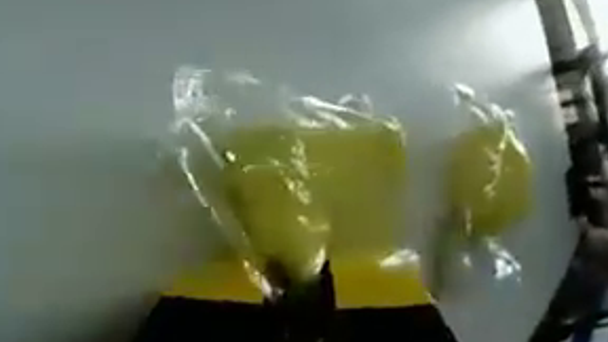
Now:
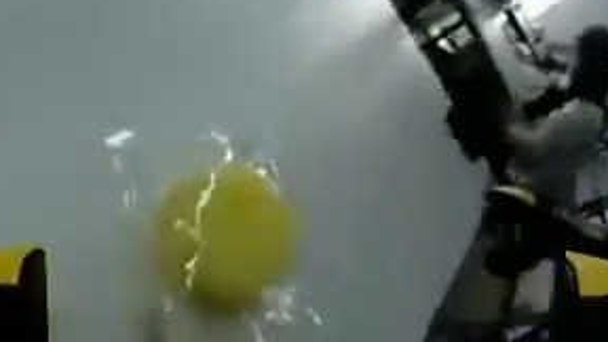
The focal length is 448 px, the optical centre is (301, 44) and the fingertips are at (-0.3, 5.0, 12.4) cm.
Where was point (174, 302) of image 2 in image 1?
[471, 213]
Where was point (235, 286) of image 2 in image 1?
[505, 217]
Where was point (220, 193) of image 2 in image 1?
[509, 144]
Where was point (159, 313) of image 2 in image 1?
[450, 221]
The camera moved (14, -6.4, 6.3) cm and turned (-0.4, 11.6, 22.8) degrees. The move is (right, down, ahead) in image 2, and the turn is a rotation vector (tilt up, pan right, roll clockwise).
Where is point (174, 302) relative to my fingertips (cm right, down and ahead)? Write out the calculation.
Match in image 1: (471, 213)
Lens distortion: too large to triangulate
Estimated depth ~ 20.5 cm
Right of the camera ~ -6.9 cm
Down from the camera ~ 13.9 cm
From the fingertips = (right, down, depth) - fingertips = (-6.9, 13.9, 20.5) - (-0.3, 5.0, 12.4) = (-6.6, 8.9, 8.1) cm
Between the fingers? no
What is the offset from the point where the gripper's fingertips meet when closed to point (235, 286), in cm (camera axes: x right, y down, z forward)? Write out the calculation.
Match in image 1: (505, 217)
Lens distortion: too large to triangulate
Estimated depth ~ 20.6 cm
Right of the camera ~ -3.4 cm
Down from the camera ~ 12.5 cm
From the fingertips = (right, down, depth) - fingertips = (-3.4, 12.5, 20.6) - (-0.3, 5.0, 12.4) = (-3.1, 7.5, 8.2) cm
Between the fingers? no
